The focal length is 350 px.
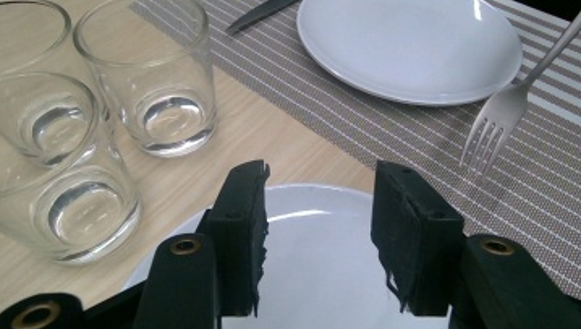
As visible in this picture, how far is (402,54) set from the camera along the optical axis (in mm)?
320

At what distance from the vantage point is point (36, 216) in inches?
5.97

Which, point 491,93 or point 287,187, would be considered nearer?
point 287,187

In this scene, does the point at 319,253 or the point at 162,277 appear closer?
the point at 162,277

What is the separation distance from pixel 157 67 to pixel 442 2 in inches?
12.21

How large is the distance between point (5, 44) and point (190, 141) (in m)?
0.126

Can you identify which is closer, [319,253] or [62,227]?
[62,227]

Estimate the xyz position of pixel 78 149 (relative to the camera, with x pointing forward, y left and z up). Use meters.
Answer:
(0.147, 0.089, 0.006)

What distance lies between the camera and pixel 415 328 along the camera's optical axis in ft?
0.595

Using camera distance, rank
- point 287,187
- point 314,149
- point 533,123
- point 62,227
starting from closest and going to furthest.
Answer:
point 62,227 → point 287,187 → point 314,149 → point 533,123

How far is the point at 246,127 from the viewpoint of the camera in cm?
27.0

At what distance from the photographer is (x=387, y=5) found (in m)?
0.366

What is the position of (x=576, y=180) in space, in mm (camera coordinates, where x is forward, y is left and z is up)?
(250, -206, -12)

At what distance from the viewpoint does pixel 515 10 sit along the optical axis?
38.2 centimetres

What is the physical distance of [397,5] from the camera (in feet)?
1.202

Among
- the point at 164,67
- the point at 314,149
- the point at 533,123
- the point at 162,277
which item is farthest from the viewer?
the point at 533,123

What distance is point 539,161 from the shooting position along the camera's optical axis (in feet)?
0.849

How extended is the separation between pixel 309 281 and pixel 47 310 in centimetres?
14.9

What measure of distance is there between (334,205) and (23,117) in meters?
0.179

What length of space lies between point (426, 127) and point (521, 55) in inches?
4.62

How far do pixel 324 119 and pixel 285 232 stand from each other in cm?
10.7

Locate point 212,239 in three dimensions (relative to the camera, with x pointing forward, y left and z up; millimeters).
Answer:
(78, 17, -17)

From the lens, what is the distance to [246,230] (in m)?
0.079
